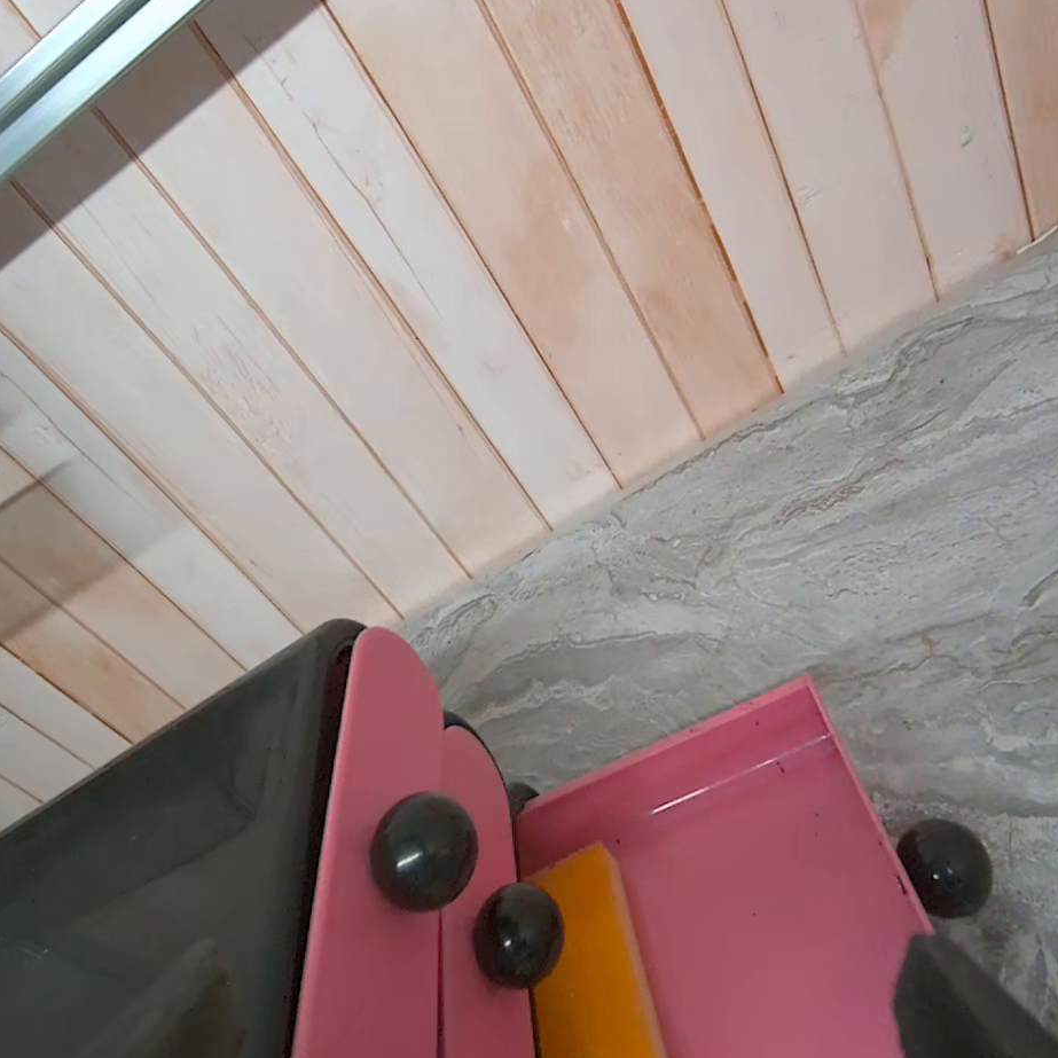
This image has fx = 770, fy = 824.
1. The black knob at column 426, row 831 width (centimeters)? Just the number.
3.0
